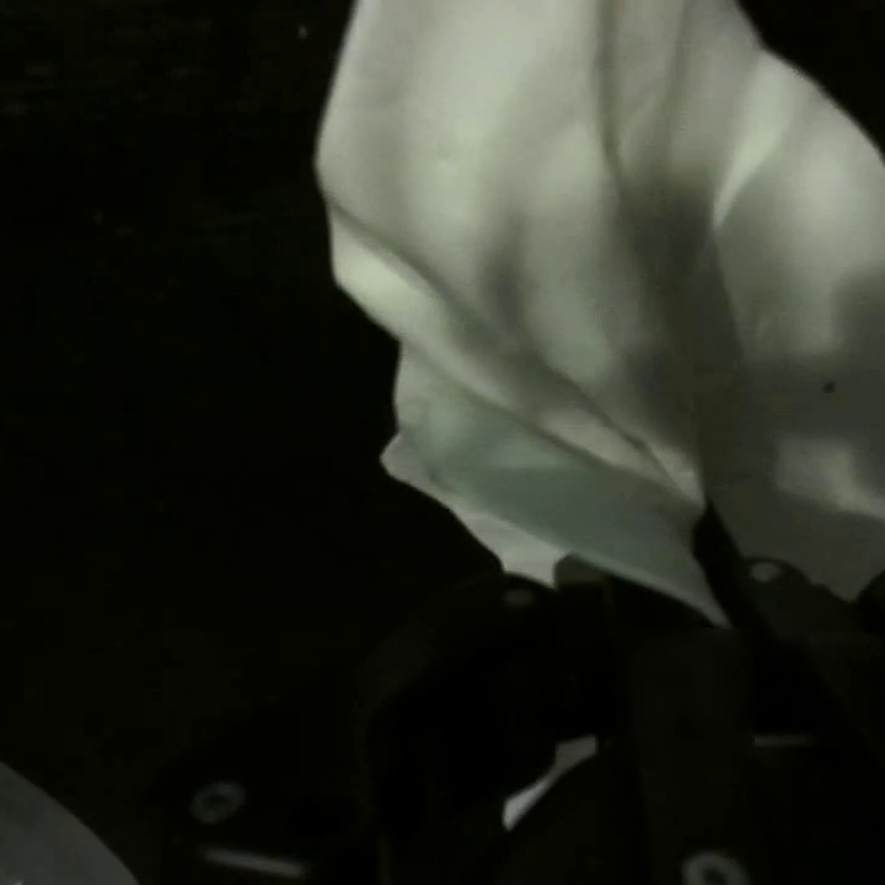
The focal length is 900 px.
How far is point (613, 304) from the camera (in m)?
0.151
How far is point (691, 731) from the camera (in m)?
0.088
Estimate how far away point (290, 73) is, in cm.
14.9
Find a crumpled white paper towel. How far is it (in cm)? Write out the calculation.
Position in the image: (538, 247)
Edges: (421, 491), (823, 93)
Apparent size = √((823 − 421)² + (491 − 93)²) = 566 px
Physical size ≈ 9.8 cm
Depth = focal length × physical size ÷ apparent size = 900 × 9.8 ÷ 566 = 15.6 cm
